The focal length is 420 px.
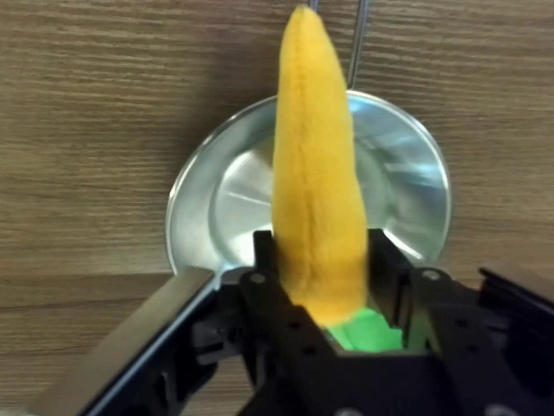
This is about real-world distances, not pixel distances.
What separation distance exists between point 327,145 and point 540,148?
143 mm

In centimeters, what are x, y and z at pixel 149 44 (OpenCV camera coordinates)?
(-5.5, -7.0, 18.0)

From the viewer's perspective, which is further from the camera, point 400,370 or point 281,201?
point 281,201

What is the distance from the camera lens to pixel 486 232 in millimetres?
250

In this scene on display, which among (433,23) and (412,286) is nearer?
(412,286)

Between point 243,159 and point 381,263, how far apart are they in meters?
0.087

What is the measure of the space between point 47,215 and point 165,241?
2.79 inches

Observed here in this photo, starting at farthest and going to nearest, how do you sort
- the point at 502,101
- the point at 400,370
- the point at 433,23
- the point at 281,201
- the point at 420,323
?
the point at 502,101
the point at 433,23
the point at 281,201
the point at 420,323
the point at 400,370

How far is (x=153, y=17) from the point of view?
0.576 ft

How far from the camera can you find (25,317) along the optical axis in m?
0.240

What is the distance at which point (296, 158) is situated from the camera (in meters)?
0.149

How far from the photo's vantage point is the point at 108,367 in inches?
3.43

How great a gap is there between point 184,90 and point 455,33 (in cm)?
12.4

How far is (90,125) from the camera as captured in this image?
19.5 cm

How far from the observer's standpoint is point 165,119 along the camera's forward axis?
19.8 centimetres

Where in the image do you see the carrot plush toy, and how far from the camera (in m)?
(317,173), 0.147 m

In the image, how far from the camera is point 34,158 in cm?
19.9

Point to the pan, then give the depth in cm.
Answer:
(193, 220), 20.3 cm

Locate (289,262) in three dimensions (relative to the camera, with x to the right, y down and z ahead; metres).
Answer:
(0.004, 0.019, 0.149)
